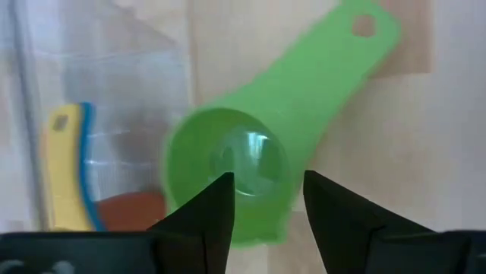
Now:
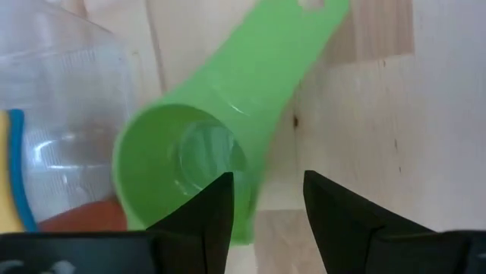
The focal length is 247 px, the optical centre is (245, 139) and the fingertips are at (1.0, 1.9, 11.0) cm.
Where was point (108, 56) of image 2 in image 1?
[167, 62]
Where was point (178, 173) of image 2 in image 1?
[214, 171]
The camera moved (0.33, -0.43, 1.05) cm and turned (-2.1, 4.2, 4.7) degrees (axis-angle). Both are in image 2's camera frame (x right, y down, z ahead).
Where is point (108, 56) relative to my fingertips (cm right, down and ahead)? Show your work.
In image 1: (167, 62)
Lens distortion: too large to triangulate
Depth ≈ 15.5 cm
Right of the camera = (x − centre x) × depth ÷ focal length = (108 − 245) × 15.5 ÷ 247 = -8.6 cm
Down from the camera = (y − centre y) × depth ÷ focal length = (56 − 139) × 15.5 ÷ 247 = -5.2 cm
Offset = (right, down, depth) − fingertips = (-8.6, -5.2, 15.5) − (1.0, 1.9, 11.0) = (-9.6, -7.1, 4.5) cm
Between the fingers? no
